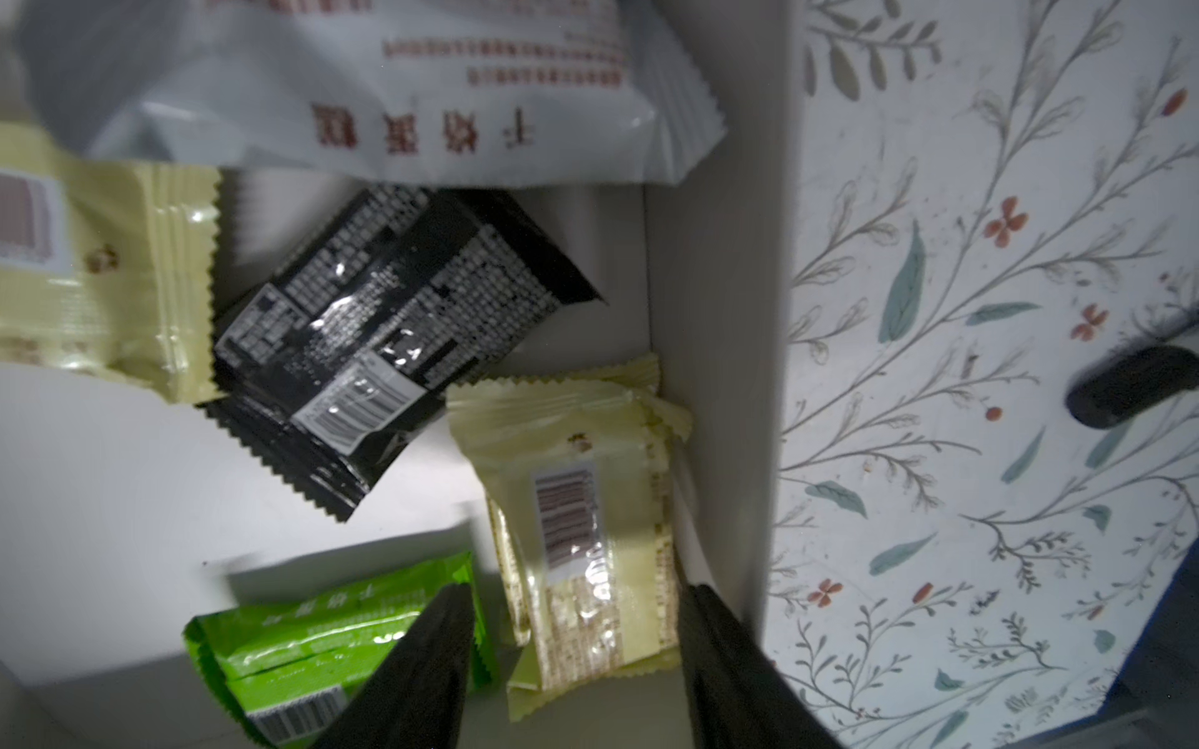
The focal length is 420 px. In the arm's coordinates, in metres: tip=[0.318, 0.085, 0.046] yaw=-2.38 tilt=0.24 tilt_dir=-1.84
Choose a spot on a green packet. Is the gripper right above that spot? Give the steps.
Green packet: at (285, 661)
Going straight down, the gripper lands at: (579, 585)
Error right in the image ≈ -0.076 m
Error up in the image ≈ -0.027 m
Image right, in the arm's axes = (cos(yaw), sin(yaw)) = (cos(-2.38), sin(-2.38)) = (-0.724, -0.690)
Image up, in the arm's axes = (-sin(yaw), cos(yaw)) = (0.690, -0.724)
Move = error right · image right + error up · image up = -0.076 · (-0.724, -0.690) + (-0.027) · (0.690, -0.724) = (0.036, 0.072) m
Target = tip + move = (0.318, 0.085) + (0.036, 0.072) = (0.354, 0.157) m
Length of the move = √(0.036² + 0.072²) = 0.080 m
Lined up (within 0.02 m)? 0.080 ≥ 0.02, so no
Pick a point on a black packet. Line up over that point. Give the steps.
Black packet: at (418, 287)
Going straight down, the gripper lands at: (579, 585)
Error right in the image ≈ -0.030 m
Error up in the image ≈ 0.066 m
Image right, in the arm's axes = (cos(yaw), sin(yaw)) = (cos(-2.38), sin(-2.38)) = (-0.724, -0.690)
Image up, in the arm's axes = (-sin(yaw), cos(yaw)) = (0.690, -0.724)
Move = error right · image right + error up · image up = -0.030 · (-0.724, -0.690) + 0.066 · (0.690, -0.724) = (0.067, -0.027) m
Target = tip + move = (0.318, 0.085) + (0.067, -0.027) = (0.385, 0.058) m
Length of the move = √(0.067² + (-0.027)²) = 0.072 m
Lined up already (within 0.02 m)? 0.072 ≥ 0.02, so no
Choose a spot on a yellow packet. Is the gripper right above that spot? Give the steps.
Yellow packet: at (106, 230)
Going straight down, the gripper lands at: (579, 585)
Error right in the image ≈ -0.083 m
Error up in the image ≈ 0.075 m
Image right, in the arm's axes = (cos(yaw), sin(yaw)) = (cos(-2.38), sin(-2.38)) = (-0.724, -0.690)
Image up, in the arm's axes = (-sin(yaw), cos(yaw)) = (0.690, -0.724)
Move = error right · image right + error up · image up = -0.083 · (-0.724, -0.690) + 0.075 · (0.690, -0.724) = (0.112, 0.003) m
Target = tip + move = (0.318, 0.085) + (0.112, 0.003) = (0.430, 0.088) m
Length of the move = √(0.112² + 0.003²) = 0.112 m
Lined up (within 0.02 m)? 0.112 ≥ 0.02, so no
